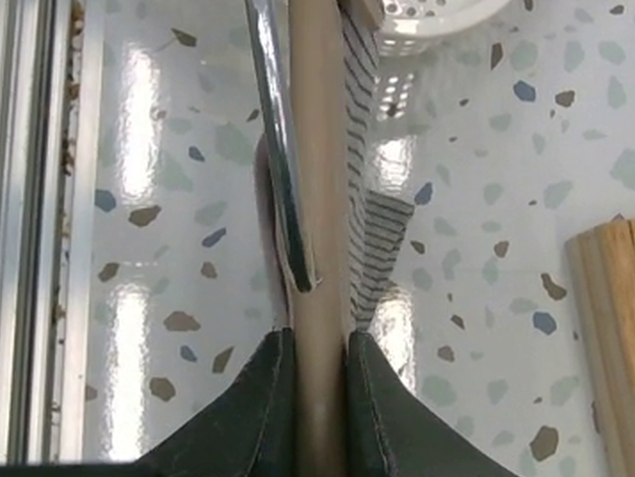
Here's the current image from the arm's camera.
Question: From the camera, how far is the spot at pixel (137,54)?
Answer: 43.6 centimeters

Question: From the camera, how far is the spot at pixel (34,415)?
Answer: 39.9 centimeters

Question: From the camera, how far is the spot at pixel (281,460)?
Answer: 9.6 centimeters

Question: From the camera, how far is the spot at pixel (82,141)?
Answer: 42.5 centimeters

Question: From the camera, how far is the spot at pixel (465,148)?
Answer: 43.5 centimeters

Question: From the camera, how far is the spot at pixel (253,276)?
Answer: 41.5 centimeters

